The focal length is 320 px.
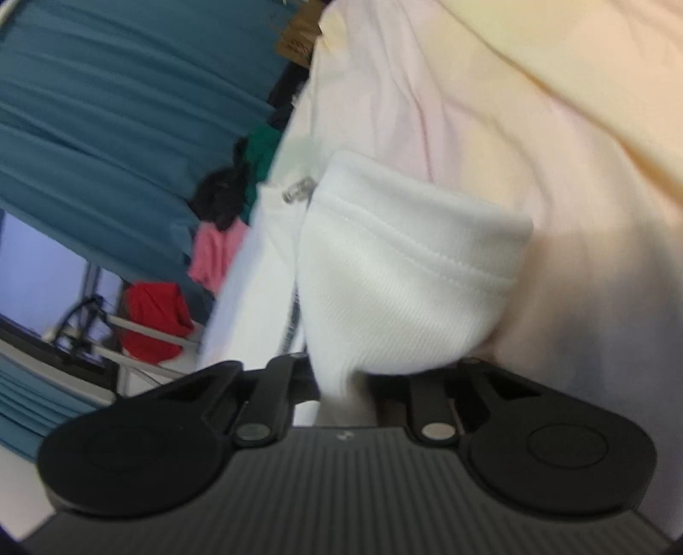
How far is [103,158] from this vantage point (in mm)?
1063

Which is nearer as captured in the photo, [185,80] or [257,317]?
[257,317]

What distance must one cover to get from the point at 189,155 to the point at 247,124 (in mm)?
315

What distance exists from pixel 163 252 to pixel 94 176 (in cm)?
51.9

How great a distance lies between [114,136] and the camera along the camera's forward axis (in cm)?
107.7

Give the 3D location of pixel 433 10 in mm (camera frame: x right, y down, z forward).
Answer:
(69, -212, 185)

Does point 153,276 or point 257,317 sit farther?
point 153,276

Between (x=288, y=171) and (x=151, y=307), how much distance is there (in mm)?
988

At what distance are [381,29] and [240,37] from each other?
1.481 metres

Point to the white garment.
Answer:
(406, 278)

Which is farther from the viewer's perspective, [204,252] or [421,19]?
[204,252]

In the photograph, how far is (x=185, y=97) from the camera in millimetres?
1194

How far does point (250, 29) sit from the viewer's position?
4.053 ft

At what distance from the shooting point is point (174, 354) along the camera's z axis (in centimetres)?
111.8

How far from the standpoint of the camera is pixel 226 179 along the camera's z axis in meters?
1.065

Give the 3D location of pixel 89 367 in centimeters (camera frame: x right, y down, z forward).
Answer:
(-154.1, 57.1, 135.8)

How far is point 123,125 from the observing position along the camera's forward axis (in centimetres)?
108.1

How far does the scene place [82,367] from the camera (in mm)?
1336
